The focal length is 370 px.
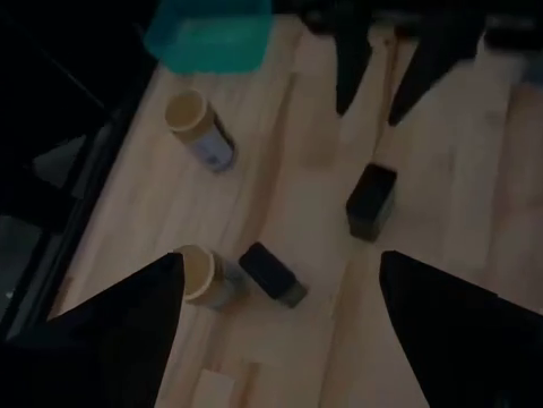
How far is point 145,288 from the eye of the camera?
7.8 cm

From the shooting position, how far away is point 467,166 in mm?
429

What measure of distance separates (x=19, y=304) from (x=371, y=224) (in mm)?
1818

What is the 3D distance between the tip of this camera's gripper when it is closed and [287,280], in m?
0.247

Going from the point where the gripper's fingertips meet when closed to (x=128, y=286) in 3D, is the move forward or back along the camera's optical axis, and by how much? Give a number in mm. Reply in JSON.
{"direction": "back", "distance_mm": 31}

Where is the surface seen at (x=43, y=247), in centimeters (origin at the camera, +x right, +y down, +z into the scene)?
(-109.7, 21.0, 169.3)

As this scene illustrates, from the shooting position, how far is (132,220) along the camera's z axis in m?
0.525

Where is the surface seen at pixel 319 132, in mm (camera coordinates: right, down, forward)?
(64, -97, 498)

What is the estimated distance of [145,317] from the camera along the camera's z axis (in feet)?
0.245

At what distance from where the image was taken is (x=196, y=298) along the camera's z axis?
340mm

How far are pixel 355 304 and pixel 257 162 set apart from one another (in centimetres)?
22.4

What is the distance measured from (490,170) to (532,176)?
0.040m

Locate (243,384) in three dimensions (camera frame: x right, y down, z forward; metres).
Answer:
(-0.031, 0.201, 0.403)

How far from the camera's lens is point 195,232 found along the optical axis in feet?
1.607

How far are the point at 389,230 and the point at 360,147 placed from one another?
0.115 m

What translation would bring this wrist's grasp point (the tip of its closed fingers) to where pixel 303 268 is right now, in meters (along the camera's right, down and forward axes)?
(0.033, 0.055, 0.325)

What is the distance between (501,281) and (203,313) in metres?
0.328

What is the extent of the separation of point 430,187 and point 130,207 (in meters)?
0.406

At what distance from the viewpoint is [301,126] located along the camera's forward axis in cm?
50.9

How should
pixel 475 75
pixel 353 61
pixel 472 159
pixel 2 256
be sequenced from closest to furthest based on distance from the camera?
pixel 353 61 < pixel 472 159 < pixel 475 75 < pixel 2 256

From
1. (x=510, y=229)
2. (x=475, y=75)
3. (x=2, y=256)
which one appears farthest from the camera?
(x=2, y=256)

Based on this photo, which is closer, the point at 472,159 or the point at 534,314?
the point at 534,314

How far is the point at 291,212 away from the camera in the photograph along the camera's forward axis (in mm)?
464

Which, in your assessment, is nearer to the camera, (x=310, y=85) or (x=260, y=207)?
(x=260, y=207)

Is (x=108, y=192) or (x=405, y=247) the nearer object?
(x=405, y=247)

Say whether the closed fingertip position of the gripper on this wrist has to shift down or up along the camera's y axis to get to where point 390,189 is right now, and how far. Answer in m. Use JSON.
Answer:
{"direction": "up", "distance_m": 0.034}

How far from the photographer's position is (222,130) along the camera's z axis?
460 millimetres
